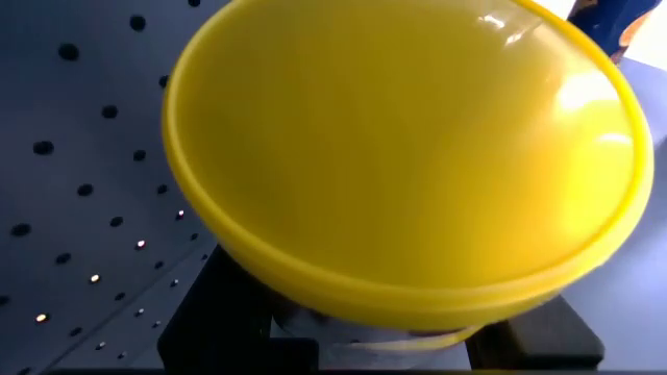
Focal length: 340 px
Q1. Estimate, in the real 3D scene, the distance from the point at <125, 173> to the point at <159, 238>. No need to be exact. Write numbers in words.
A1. five centimetres

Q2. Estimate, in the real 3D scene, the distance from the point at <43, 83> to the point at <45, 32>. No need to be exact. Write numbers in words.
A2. two centimetres

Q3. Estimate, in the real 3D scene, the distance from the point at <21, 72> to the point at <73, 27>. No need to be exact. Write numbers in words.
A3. two centimetres

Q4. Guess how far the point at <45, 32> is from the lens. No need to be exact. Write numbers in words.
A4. eleven centimetres

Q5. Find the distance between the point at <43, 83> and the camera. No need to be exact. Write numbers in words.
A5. twelve centimetres

